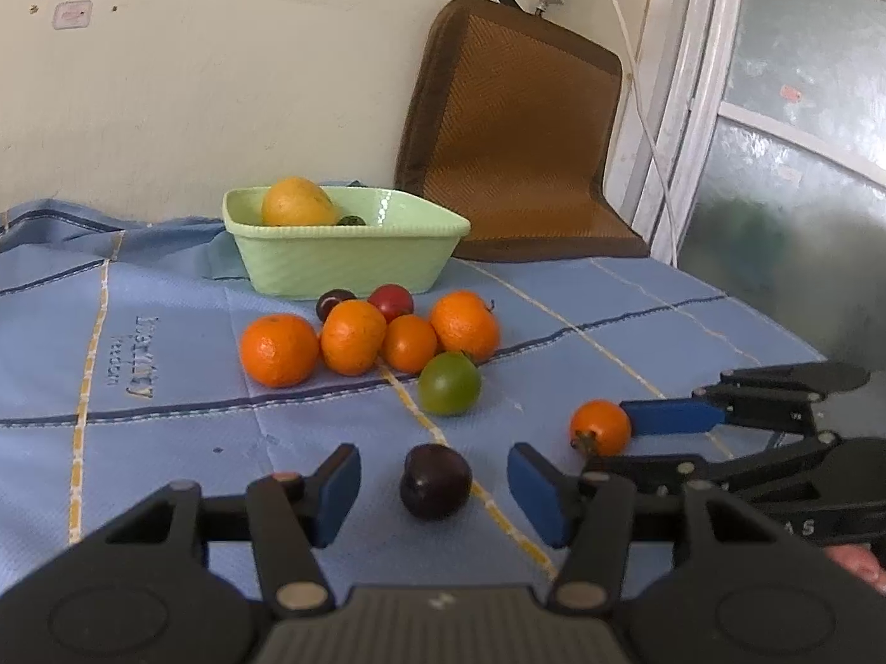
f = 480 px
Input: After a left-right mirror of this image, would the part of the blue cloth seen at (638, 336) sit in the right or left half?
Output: left
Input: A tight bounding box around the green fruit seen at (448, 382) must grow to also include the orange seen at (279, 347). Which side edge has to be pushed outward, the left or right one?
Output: left
